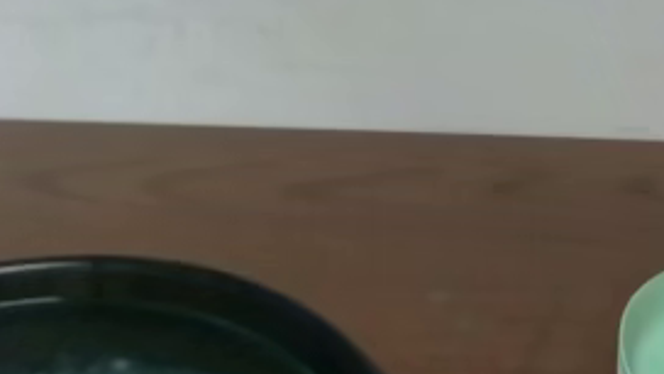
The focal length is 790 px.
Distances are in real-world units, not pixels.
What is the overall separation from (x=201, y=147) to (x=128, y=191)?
80 mm

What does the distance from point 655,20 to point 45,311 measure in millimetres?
432

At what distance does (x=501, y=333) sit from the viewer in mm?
388

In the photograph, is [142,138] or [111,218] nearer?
[111,218]

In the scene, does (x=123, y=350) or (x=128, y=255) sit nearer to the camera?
(x=123, y=350)

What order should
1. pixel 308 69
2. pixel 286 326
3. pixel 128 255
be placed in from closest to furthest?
1. pixel 286 326
2. pixel 128 255
3. pixel 308 69

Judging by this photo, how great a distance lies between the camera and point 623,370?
0.323m

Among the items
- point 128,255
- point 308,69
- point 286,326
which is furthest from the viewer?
point 308,69

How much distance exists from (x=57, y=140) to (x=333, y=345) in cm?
36.2

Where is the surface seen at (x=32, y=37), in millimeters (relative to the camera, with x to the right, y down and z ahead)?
(-229, -114, 644)

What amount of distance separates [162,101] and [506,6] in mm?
278

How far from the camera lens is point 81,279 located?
0.425 m

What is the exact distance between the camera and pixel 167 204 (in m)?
0.533

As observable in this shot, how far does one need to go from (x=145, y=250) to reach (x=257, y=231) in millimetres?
67

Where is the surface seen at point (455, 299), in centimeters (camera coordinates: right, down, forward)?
(6.6, 6.0, 41.7)

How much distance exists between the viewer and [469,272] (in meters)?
0.440

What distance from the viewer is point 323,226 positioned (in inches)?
19.48

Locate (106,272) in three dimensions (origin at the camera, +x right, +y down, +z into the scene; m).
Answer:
(-0.117, 0.045, 0.424)

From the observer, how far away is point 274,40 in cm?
60.5

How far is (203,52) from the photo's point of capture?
24.47 inches

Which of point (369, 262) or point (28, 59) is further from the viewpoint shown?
point (28, 59)

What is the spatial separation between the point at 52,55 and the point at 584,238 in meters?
0.432

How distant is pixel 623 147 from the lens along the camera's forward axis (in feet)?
1.883
